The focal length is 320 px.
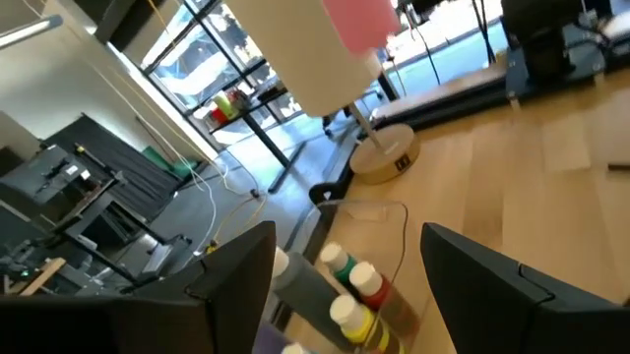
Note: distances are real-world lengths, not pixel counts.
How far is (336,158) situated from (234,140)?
7.571 ft

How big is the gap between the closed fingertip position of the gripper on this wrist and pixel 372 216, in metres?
0.442

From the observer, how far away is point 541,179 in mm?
398

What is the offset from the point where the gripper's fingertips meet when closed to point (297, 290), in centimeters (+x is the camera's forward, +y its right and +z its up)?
(21.7, -3.1, -9.4)

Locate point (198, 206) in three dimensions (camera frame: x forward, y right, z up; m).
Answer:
(3.952, -1.486, -0.322)

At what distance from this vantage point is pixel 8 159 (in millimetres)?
4017

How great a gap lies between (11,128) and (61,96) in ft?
2.178

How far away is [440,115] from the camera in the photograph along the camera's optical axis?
61.8 centimetres

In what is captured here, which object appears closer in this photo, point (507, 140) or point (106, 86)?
point (507, 140)

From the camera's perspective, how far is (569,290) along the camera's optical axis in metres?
0.062

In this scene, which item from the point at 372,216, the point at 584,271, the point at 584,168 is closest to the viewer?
the point at 584,271

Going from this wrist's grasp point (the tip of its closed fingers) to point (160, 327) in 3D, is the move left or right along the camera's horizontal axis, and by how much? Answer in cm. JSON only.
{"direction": "left", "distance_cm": 3.2}

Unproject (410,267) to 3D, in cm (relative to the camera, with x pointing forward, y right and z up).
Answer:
(41.8, 12.2, -11.6)

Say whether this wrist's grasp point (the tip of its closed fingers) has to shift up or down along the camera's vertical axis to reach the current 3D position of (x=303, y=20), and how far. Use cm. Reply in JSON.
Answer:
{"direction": "up", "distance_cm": 25.0}

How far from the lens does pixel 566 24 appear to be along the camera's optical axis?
0.437 metres

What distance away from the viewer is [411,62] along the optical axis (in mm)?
3036

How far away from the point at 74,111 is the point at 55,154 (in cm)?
202.0

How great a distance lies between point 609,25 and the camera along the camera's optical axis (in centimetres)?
52.2

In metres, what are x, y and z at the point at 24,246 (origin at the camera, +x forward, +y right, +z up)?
(2.430, -2.264, -0.511)

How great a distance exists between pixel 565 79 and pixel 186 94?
15.802ft

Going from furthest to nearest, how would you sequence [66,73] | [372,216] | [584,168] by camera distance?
[66,73] > [372,216] > [584,168]

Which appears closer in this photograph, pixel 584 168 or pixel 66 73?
pixel 584 168

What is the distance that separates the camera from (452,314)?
0.086 meters

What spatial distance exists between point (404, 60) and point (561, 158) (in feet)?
9.528

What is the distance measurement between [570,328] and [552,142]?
0.477m

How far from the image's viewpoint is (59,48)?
404.6 centimetres

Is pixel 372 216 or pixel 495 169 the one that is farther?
pixel 372 216
